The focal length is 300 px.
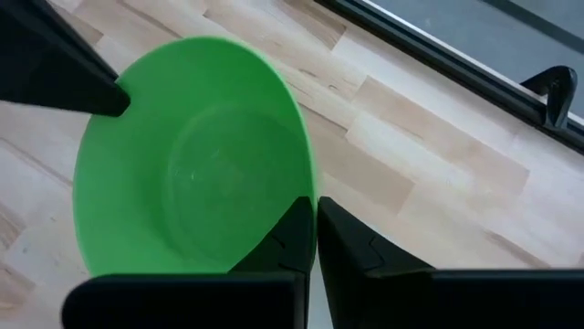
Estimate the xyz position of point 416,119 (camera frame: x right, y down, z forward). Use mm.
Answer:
(152, -53, 358)

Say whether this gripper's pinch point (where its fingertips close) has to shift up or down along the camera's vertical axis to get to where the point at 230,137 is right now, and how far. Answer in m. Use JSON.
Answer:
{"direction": "up", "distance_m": 0.033}

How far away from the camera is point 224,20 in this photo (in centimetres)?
37.7

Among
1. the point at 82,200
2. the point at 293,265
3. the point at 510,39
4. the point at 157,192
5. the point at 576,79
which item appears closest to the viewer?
the point at 293,265

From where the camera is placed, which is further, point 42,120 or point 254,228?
point 42,120

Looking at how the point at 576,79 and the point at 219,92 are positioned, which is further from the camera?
the point at 576,79

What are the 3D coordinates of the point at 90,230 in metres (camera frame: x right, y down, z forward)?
(-0.093, 0.031, 0.137)

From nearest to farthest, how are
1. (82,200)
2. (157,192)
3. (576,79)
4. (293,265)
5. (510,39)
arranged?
(293,265) < (82,200) < (157,192) < (576,79) < (510,39)

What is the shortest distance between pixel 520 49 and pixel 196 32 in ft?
5.088

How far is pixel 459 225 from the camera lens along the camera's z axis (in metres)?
0.334

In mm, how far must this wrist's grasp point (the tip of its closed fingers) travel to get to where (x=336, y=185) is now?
234

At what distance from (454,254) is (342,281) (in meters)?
0.315

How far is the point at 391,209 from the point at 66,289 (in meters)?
0.360

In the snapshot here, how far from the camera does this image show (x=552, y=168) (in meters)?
0.350

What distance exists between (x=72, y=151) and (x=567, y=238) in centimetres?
57.3

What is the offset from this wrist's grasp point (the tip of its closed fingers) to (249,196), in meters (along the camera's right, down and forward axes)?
(-0.032, -0.001, 0.050)

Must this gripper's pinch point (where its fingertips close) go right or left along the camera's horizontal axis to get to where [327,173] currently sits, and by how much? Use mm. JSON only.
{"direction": "right", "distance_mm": 31}

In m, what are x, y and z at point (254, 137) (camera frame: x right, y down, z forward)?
(-0.019, -0.014, 0.159)

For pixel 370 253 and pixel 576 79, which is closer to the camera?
pixel 370 253

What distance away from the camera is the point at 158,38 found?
1.214ft

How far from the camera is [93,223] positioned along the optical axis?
13.9 cm

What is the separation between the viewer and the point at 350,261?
2.54 inches

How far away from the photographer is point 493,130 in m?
0.358

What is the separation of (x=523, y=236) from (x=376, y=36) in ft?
0.962

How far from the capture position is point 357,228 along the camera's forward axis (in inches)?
3.10

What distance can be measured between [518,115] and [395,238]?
8.51 inches

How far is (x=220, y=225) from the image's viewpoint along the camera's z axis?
162 millimetres
